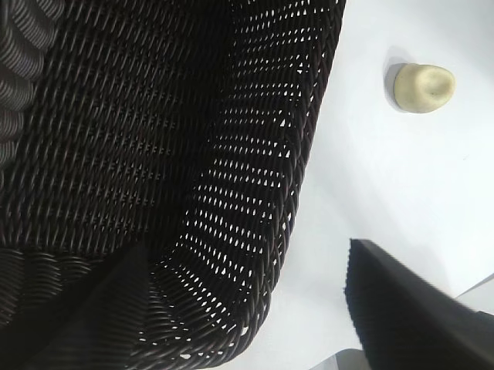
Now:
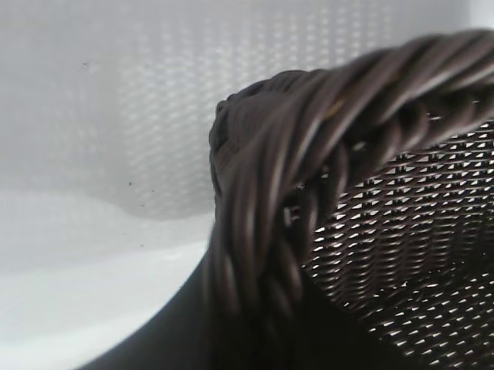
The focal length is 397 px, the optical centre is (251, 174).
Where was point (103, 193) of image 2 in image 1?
out of view
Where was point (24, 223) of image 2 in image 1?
out of view
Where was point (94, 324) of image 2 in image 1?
out of view
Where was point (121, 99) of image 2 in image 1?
out of view
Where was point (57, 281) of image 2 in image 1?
out of view
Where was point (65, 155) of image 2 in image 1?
out of view
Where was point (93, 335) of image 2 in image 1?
out of view
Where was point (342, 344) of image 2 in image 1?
on the gripper
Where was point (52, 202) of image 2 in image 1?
out of view
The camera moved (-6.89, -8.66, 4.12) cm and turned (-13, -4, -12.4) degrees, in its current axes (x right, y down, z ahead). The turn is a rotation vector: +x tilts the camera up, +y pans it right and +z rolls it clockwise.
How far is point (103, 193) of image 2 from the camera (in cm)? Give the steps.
Match in image 1: out of view, so can't triangulate
Estimated depth ≈ 21.2 cm
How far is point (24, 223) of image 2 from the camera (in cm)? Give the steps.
Match in image 1: out of view, so can't triangulate
Estimated depth ≈ 20.2 cm
